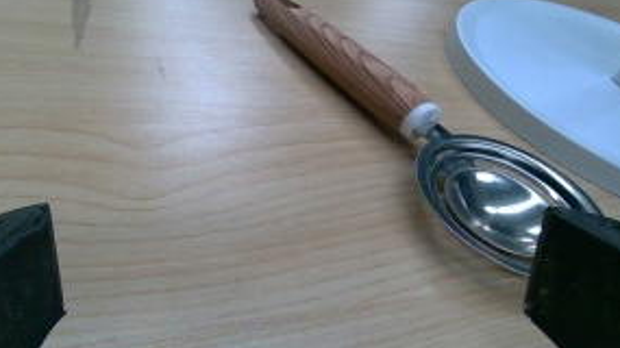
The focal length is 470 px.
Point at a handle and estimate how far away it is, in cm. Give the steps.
Position in the image: (373, 83)
Endpoints: (331, 77), (358, 46)
Apparent size = sqrt((358 - 331)^2 + (77 - 46)^2) = 41 px
Actual size ≈ 1.8 cm
Depth = focal length * actual size / apparent size = 470 * 1.8 / 41 = 20.6 cm
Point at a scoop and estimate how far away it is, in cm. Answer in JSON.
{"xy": [492, 188], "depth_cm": 17.7}
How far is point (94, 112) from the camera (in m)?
0.18
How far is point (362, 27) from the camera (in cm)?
27.6
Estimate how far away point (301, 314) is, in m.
0.14
